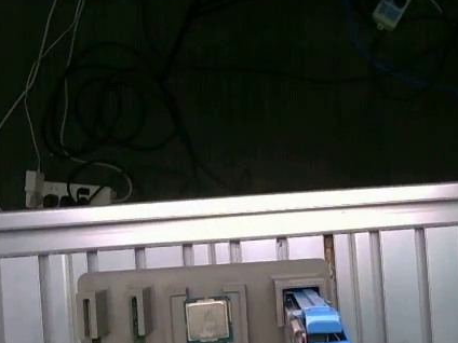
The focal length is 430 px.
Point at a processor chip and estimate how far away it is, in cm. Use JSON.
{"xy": [206, 313], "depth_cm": 34.0}
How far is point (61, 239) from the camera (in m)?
0.355
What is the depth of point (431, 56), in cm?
122.6
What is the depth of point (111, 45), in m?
1.181
